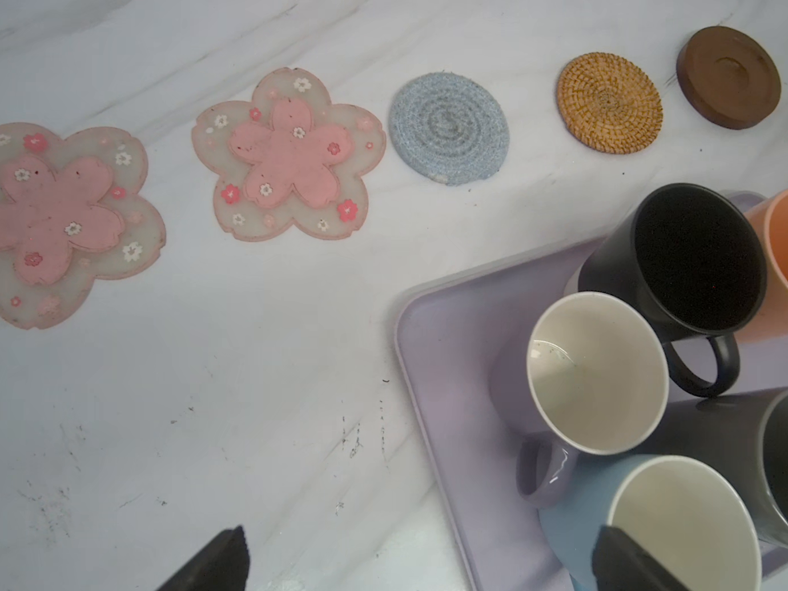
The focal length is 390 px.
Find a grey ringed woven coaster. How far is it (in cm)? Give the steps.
Position in the image: (448, 124)
Edges: (392, 141), (503, 114)
Apparent span = √((503 - 392)² + (141 - 114)²) = 114 px
Actual span ≈ 10.5 cm
Distance from the camera = focal length · actual span / apparent span = 390 · 10.5 / 114 = 35.9 cm
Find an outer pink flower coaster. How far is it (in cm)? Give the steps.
Position in the image: (288, 148)
Edges: (198, 156), (383, 152)
Apparent span = √((383 - 198)² + (156 - 152)²) = 185 px
Actual span ≈ 14.8 cm
Distance from the camera = focal length · actual span / apparent span = 390 · 14.8 / 185 = 31.2 cm
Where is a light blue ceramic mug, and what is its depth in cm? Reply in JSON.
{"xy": [665, 498], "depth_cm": 22.8}
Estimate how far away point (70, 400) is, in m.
0.259
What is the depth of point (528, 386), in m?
0.211
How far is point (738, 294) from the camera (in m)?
0.235
